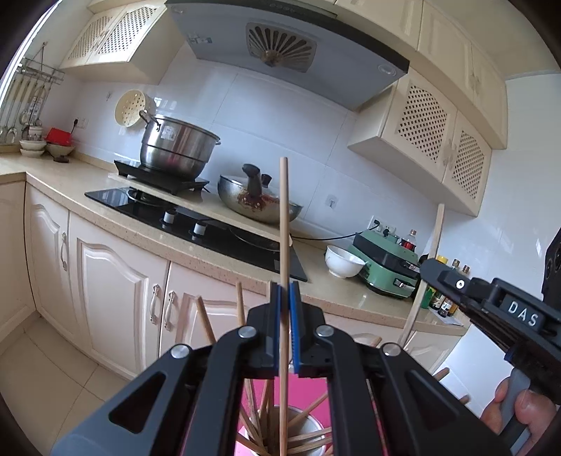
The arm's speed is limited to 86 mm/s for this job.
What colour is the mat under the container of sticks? The mat is bright pink.
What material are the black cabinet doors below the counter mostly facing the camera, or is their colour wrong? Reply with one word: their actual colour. White
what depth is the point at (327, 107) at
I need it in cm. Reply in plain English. The depth of the point at (327, 107) is 93.0 centimeters.
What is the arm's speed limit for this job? 86 mm/s
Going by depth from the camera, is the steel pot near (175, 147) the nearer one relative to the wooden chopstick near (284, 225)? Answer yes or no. No.
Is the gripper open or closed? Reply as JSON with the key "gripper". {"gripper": "closed"}
